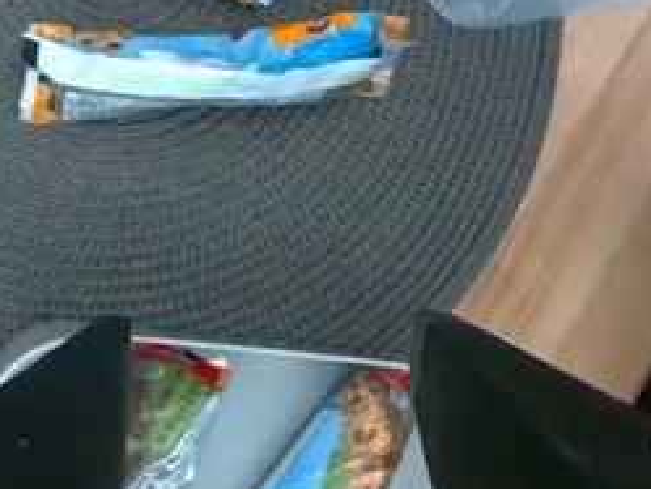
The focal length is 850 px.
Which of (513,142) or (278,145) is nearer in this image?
(278,145)

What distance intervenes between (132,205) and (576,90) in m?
0.196

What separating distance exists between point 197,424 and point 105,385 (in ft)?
0.631

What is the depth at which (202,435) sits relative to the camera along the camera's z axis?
11.71 inches

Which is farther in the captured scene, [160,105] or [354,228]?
[354,228]

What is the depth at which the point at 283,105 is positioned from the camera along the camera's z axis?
0.315 metres

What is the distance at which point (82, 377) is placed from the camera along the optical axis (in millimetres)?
81

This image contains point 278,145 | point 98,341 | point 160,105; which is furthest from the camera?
point 278,145

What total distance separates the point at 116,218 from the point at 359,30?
106 millimetres

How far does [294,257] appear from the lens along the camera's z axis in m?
0.318

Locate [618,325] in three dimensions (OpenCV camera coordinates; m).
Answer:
(0.120, 0.034, 0.387)

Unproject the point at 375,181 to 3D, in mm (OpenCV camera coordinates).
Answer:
(17, -24, 332)

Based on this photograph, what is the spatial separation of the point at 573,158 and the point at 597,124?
1.9 cm

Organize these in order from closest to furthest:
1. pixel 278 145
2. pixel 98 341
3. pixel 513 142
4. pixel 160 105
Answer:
pixel 98 341, pixel 160 105, pixel 278 145, pixel 513 142

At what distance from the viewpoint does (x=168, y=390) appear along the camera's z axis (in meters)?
0.268

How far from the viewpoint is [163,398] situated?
0.876ft

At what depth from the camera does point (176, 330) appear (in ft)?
0.978

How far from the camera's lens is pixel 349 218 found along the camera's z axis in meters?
0.327

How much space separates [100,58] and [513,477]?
0.208 m

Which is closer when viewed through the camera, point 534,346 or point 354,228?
point 354,228

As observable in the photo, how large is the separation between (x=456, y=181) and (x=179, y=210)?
0.114 meters

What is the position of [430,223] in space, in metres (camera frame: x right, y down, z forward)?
(0.038, -0.009, 0.343)

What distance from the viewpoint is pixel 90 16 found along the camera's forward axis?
28.2cm
